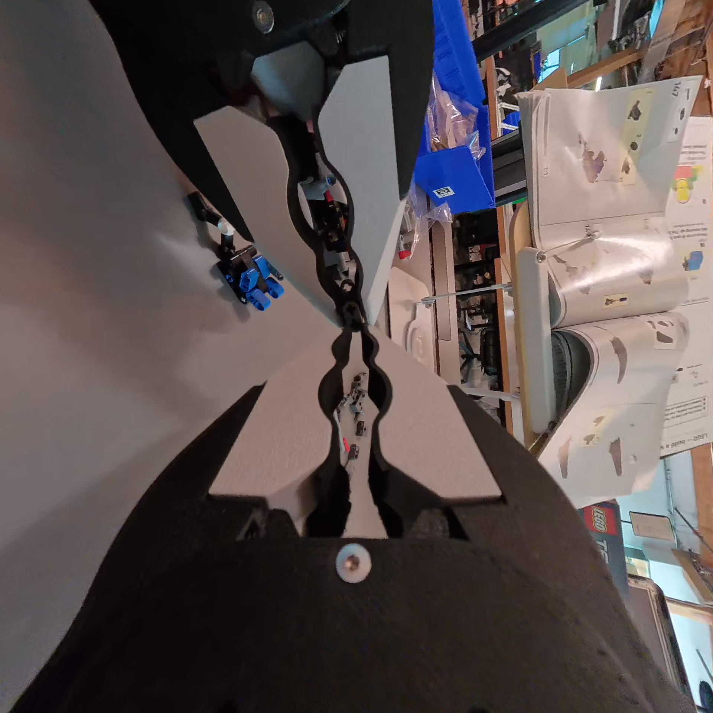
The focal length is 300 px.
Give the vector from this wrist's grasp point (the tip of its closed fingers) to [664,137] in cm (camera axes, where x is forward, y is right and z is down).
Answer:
(18.7, 34.9, -23.4)

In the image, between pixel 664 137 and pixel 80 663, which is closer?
pixel 80 663

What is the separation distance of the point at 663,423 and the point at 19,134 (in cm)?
64.2

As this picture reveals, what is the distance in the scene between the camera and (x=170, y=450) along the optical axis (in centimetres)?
16.5

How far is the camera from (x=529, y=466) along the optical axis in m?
0.070

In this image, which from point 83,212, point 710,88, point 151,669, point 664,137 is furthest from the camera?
point 710,88

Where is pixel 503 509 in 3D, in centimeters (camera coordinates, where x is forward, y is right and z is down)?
(6.1, 3.0, 3.1)

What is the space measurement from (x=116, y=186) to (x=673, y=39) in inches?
338.84

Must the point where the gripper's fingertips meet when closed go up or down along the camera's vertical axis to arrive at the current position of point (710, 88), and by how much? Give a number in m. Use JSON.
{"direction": "up", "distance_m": 3.675}

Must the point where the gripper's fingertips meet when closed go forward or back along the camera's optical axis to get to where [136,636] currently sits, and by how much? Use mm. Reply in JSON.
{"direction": "back", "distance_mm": 111}

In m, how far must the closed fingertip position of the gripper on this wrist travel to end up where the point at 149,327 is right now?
0.112

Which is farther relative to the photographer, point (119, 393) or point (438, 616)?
point (119, 393)

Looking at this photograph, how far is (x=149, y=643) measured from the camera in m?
0.041

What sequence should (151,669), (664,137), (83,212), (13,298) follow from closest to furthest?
(151,669), (13,298), (83,212), (664,137)

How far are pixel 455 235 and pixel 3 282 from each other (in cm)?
439.8

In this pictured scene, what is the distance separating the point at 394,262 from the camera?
1.417 feet

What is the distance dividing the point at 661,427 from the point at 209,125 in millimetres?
576

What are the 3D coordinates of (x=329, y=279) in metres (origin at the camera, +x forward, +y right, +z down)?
(0.139, -0.013, -0.036)

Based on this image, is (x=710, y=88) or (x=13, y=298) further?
(x=710, y=88)

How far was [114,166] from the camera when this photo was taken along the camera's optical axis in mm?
151

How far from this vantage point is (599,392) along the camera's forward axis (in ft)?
1.037

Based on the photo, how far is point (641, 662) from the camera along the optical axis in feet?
0.140

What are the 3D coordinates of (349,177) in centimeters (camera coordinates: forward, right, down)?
(10.9, -0.2, -6.5)

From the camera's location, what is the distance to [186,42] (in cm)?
8.4

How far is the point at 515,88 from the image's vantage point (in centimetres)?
181.0

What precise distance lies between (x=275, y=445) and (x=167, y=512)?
2.5 centimetres
